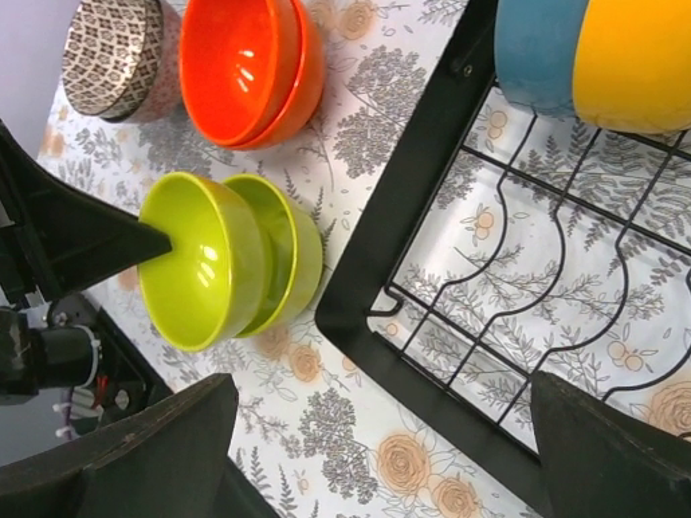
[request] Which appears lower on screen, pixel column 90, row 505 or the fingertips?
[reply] Pixel column 90, row 505
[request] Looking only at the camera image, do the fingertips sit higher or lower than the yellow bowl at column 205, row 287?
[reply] Lower
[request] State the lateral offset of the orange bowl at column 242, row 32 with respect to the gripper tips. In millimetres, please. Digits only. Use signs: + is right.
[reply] -102
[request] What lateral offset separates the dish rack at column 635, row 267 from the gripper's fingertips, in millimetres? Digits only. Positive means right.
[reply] 128
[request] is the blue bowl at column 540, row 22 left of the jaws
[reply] No
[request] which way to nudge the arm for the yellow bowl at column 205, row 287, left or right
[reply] left
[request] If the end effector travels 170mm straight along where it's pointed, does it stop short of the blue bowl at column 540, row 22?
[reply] No
